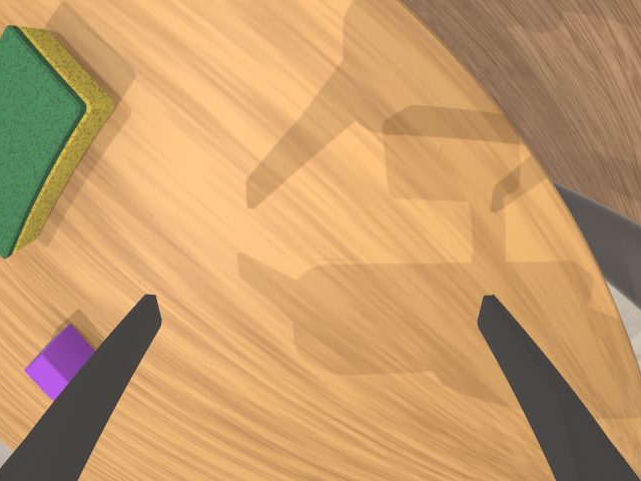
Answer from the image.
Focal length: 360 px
Operator: From this vantage point, how far off is the sponge at pixel column 23, row 136? Tell me briefly.
Robot: Maybe 4.0 inches.
Operator: Which one is deeper in the image, the surface at column 44, row 200 or the cube at pixel column 59, row 361? Tell me briefly.
Robot: Farther: the cube at pixel column 59, row 361
Operator: Depth estimate for the surface at column 50, row 17, please. Tell me briefly.
Robot: Maybe 4.2 inches.
Operator: i need the depth for the surface at column 270, row 267
Tell me briefly.
Robot: Looks like 5.9 inches.
